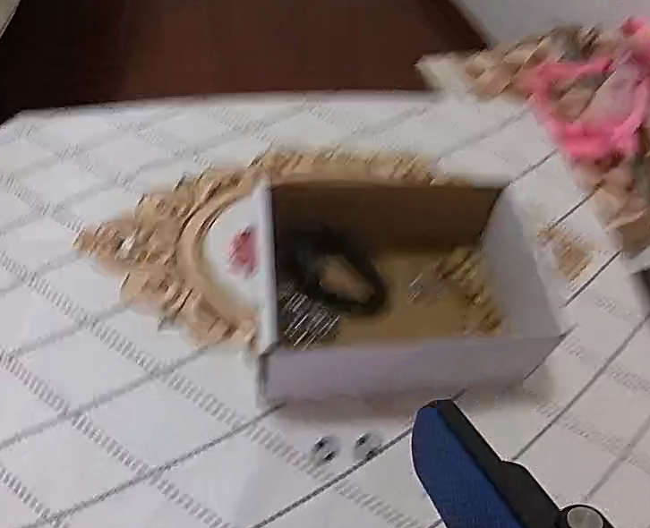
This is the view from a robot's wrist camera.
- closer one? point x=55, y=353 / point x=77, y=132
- Point x=55, y=353.
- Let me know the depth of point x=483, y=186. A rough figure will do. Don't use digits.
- Thirty-seven centimetres.
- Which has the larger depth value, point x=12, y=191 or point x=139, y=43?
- Point x=139, y=43.
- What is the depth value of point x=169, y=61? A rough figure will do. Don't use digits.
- One hundred thirty-two centimetres.
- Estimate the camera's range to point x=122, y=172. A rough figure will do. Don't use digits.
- Forty-three centimetres.
